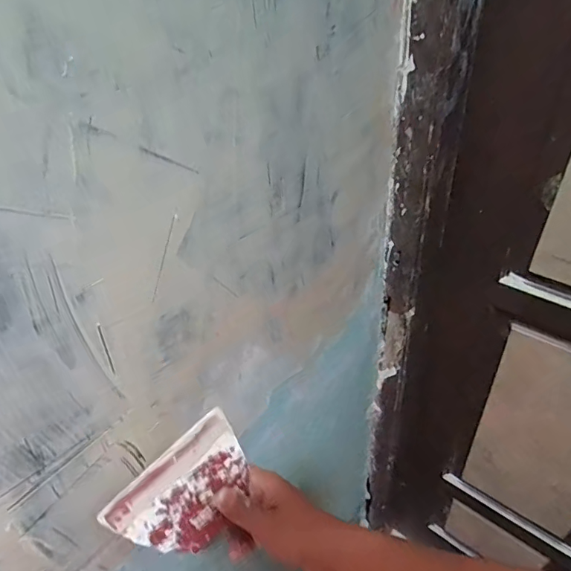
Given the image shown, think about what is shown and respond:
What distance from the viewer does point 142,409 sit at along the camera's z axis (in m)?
0.391

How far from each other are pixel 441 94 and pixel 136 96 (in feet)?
1.133

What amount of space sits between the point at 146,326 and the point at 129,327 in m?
0.016

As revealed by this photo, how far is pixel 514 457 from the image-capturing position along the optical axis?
2.845ft

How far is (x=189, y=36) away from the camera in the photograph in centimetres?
29.5

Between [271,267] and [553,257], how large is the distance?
39.4 cm

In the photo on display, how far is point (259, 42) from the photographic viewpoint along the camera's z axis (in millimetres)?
340

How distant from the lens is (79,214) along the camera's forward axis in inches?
11.06

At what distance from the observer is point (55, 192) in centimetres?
26.5

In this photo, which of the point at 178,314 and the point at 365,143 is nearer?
the point at 178,314

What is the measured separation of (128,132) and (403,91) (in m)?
0.341

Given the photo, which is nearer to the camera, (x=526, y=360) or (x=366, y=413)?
(x=526, y=360)

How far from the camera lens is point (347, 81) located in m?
0.440

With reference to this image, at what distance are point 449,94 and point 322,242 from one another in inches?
8.35

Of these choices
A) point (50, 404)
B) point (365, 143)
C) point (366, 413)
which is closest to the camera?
point (50, 404)

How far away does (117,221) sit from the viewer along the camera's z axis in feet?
0.996

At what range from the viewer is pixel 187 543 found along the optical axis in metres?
0.414

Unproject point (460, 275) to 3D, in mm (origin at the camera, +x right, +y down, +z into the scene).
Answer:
(270, -15, 705)

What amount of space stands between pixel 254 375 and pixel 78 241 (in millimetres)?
275

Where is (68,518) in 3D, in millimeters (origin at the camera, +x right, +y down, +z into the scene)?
(-175, 188, 369)

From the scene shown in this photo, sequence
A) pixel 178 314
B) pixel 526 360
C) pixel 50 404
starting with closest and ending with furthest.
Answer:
pixel 50 404
pixel 178 314
pixel 526 360

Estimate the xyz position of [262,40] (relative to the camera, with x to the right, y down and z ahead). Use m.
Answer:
(-0.017, -0.182, 0.341)

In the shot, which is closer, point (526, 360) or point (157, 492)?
point (157, 492)
